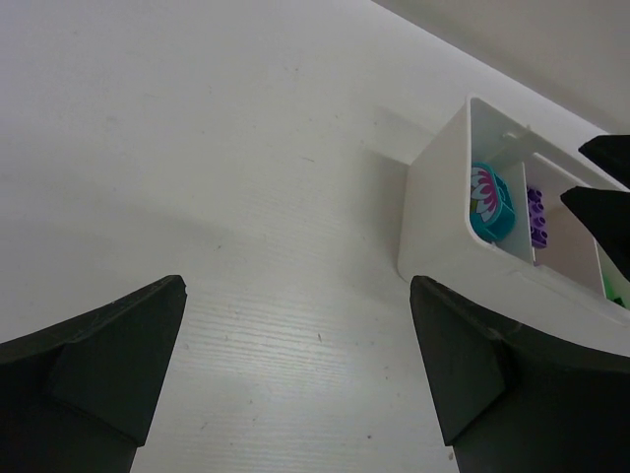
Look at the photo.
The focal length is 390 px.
- Looking at the image, how far left or right of the fingertips is the tray at (433, 227)?
- 91 millimeters right
- Which direction, left or right, aligns the end effector with the purple brick at (537, 219)?
- right
- What advance is still needed to bring the fingertips level with the tray at (433, 227)?
- 103 millimeters
